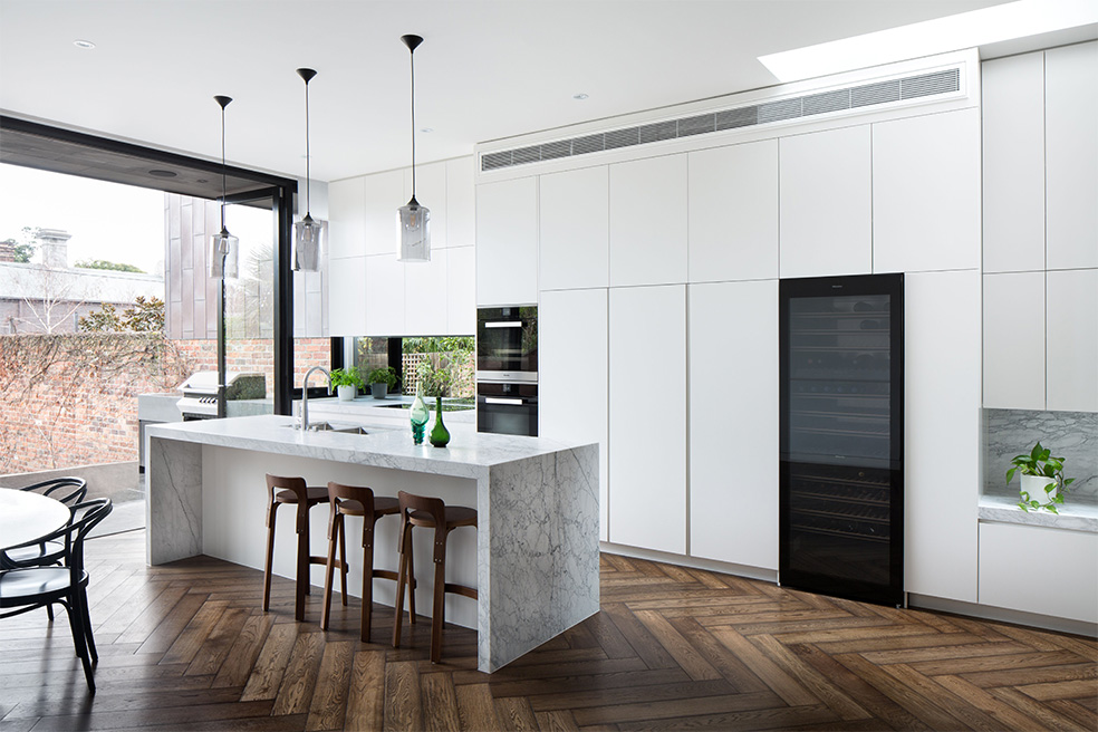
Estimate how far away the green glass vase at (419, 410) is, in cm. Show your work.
Opposite edges: (418, 384), (418, 444)
Physical size ≈ 29.8 cm
Size in pixels = 444 − 384 = 60 px
Focal length ≈ 710 px
Distance = focal length × physical size ÷ size in pixels = 710 × 29.8 ÷ 60 = 352.6 cm
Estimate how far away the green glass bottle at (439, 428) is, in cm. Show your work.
Opposite edges: (441, 396), (432, 445)
Physical size ≈ 23.7 cm
Size in pixels = √((441 − 432)² + (445 − 396)²) = 50 px
Distance = focal length × physical size ÷ size in pixels = 710 × 23.7 ÷ 50 = 336.5 cm
